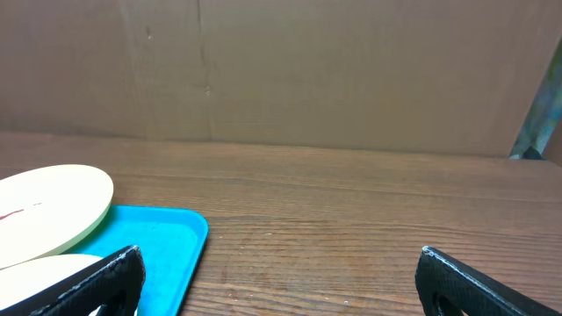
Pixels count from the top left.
Question: how far to the tray at x=167, y=237 from the fingertips
Report lengths in cm. Round it. Say it as you would aloud.
Answer: Thirty-one centimetres

